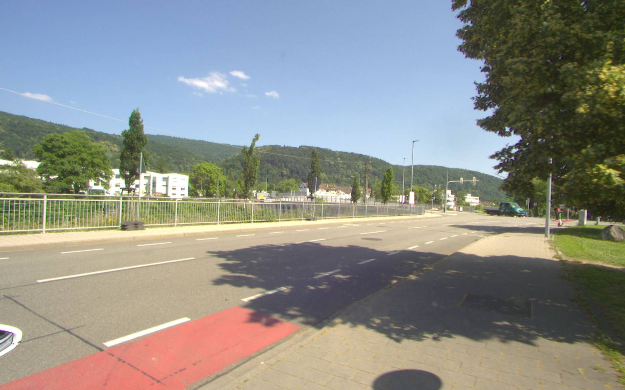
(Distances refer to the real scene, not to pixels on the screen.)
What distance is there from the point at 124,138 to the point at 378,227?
1410 cm

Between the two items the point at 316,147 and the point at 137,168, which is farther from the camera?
the point at 316,147

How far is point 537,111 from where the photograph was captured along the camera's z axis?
3.94 metres

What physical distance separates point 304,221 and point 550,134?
18.0 m

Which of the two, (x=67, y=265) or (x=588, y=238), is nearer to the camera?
(x=67, y=265)

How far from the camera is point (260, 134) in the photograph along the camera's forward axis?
21.3m

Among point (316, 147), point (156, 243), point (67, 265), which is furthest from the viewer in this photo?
point (316, 147)

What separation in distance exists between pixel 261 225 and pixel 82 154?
260 feet

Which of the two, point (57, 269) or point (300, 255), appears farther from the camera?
point (300, 255)

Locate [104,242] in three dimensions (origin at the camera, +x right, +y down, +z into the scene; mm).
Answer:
(-6368, 1403, 10034)

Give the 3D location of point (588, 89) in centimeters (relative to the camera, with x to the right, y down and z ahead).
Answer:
(249, -92, 299)

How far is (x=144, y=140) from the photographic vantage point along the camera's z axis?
1529cm

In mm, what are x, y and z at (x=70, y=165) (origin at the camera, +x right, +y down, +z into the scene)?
(-54828, -6379, 74461)

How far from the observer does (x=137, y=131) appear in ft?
49.3

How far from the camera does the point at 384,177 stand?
37.8m

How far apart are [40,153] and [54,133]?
524 centimetres

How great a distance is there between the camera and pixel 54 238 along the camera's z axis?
974cm

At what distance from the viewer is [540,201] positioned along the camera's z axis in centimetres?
395

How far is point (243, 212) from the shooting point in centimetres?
1953

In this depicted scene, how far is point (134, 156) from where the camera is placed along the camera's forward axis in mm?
14863

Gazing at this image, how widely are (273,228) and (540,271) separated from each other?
1225cm

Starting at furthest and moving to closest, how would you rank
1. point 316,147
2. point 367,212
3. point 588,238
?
point 367,212, point 316,147, point 588,238

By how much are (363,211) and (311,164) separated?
7493 millimetres
